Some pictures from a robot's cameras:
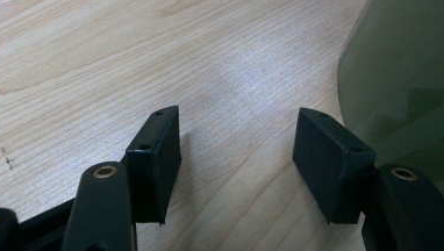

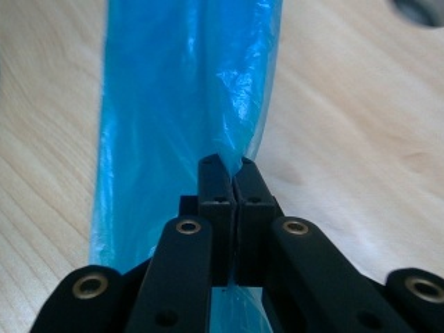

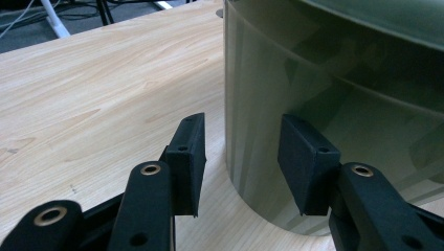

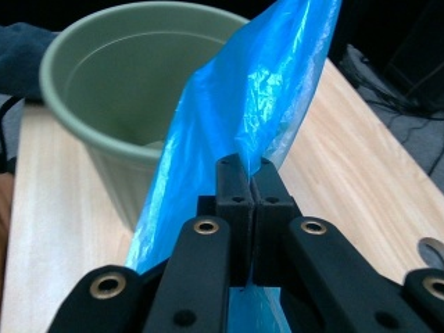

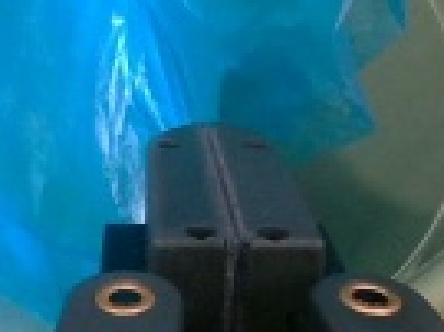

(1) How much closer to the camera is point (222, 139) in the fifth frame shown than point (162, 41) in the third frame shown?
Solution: 0.276 m.
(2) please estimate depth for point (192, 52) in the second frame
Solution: ~0.170 m.
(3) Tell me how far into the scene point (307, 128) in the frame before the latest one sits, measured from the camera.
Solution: ~0.522 m.
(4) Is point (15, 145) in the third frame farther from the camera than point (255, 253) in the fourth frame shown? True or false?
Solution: True.
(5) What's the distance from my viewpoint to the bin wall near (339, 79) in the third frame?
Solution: ~0.088 m.
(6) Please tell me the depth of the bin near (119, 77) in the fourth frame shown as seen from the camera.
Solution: ~0.327 m.
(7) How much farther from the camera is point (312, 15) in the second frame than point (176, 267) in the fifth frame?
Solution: 0.123 m.
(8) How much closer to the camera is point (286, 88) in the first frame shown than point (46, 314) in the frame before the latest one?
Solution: 0.174 m.
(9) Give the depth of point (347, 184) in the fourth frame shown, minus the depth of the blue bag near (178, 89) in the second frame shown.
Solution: 0.292 m.
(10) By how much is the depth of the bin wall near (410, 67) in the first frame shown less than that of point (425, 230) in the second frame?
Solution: 0.090 m.
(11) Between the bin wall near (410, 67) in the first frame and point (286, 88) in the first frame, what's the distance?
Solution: ~0.054 m.
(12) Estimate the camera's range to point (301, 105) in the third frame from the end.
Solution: ~0.091 m.
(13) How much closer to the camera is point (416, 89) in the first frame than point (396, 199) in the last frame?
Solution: 0.136 m.
